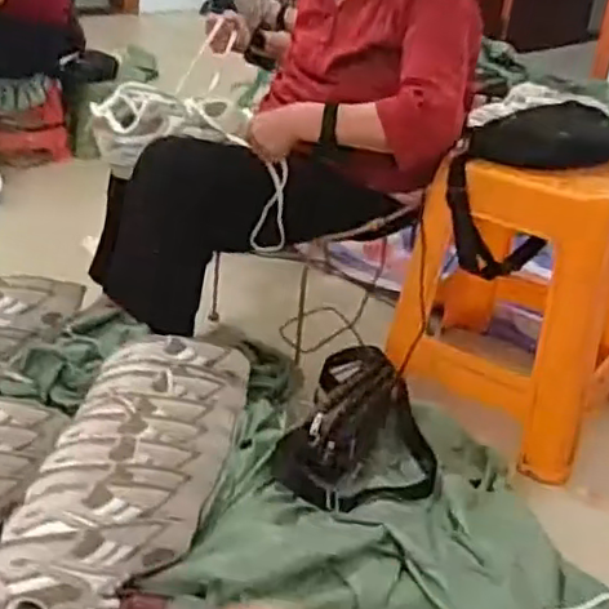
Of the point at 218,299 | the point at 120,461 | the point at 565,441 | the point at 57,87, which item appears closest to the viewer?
the point at 120,461

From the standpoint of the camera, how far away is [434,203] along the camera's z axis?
130.9 centimetres

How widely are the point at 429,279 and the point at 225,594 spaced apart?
60.3 centimetres

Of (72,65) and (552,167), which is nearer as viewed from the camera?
(552,167)

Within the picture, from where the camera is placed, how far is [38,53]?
7.296 feet

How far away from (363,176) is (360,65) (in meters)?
0.209

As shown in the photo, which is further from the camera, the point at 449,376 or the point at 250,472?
the point at 449,376

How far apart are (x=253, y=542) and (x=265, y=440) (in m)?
0.186

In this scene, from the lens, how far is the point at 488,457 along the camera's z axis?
4.384ft

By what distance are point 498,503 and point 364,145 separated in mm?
561

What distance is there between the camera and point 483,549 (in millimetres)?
1106

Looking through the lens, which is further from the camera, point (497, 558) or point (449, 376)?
point (449, 376)

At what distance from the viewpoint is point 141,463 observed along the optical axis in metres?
1.094

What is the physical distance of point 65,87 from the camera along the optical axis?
2.298 metres

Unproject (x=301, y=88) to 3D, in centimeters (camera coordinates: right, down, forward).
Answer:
(-0.6, -38.1, 142.4)

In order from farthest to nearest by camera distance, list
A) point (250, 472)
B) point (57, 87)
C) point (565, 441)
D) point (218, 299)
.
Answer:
point (57, 87) → point (218, 299) → point (565, 441) → point (250, 472)

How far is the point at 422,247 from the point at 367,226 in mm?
123

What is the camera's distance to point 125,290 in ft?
4.464

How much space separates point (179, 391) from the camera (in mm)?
1218

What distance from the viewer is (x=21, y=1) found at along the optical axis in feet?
7.028

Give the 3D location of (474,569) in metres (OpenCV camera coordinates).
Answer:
(0.221, 0.346, 1.066)

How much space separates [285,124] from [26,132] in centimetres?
129.4

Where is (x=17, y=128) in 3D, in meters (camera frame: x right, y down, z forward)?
(-0.813, -0.499, 2.258)
